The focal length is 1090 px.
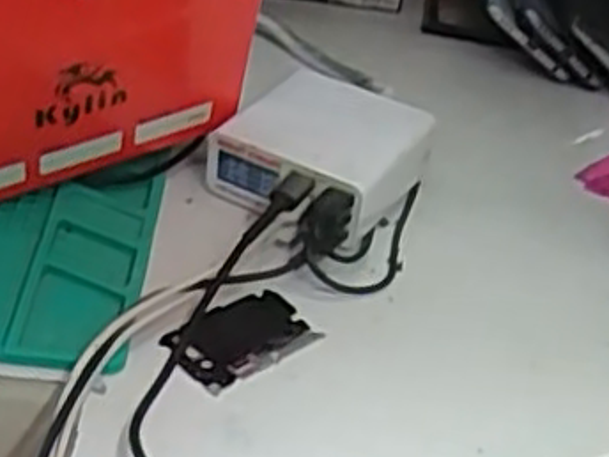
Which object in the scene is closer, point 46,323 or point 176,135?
point 46,323

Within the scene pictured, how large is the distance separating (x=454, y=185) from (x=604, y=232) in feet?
0.283

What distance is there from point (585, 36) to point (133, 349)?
0.379 meters

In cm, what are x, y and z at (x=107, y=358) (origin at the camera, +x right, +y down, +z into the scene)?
(-8.1, 5.4, 44.6)

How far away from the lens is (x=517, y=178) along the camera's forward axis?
2.146 feet

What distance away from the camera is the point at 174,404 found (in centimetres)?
43.7

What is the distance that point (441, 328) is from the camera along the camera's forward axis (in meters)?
0.513

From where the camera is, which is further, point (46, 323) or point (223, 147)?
point (223, 147)

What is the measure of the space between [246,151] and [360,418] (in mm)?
152

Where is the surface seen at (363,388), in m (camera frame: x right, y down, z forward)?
(0.026, 0.069, 0.468)

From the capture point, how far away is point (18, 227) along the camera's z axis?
515mm

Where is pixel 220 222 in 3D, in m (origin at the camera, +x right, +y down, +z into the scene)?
(-0.043, -0.003, 0.562)

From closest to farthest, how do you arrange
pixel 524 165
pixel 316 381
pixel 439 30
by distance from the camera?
pixel 316 381, pixel 524 165, pixel 439 30

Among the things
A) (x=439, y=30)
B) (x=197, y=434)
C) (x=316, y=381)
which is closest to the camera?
(x=197, y=434)

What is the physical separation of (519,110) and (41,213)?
1.121 ft

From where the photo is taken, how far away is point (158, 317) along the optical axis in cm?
46.5

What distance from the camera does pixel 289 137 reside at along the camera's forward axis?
1.765ft

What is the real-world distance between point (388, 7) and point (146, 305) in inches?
14.95

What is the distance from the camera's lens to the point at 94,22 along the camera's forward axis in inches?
20.41

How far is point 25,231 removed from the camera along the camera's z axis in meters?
0.515

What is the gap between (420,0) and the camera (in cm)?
78.0

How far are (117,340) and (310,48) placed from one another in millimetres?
304

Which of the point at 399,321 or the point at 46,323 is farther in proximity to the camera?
the point at 399,321
